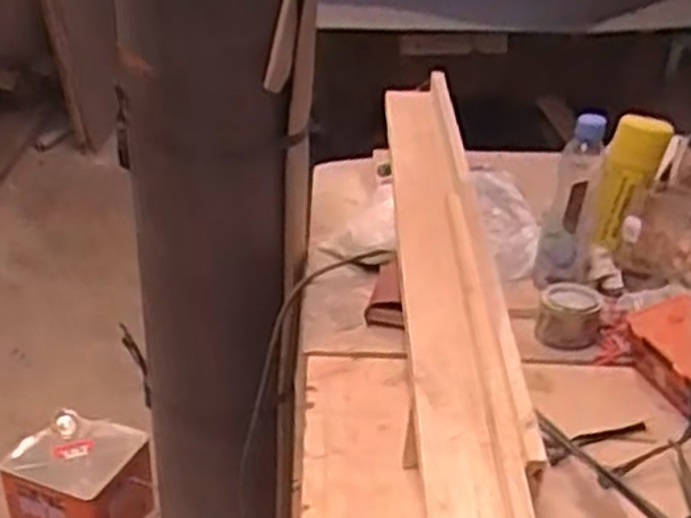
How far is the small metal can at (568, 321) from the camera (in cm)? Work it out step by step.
Edges: (568, 282), (568, 351)
Physical size ≈ 8.7 cm
Size in the image = 351 - 282 = 69 px
Focal length ≈ 910 px
Distance from the camera = focal length × physical size / size in the image = 910 × 8.7 / 69 = 114.7 cm
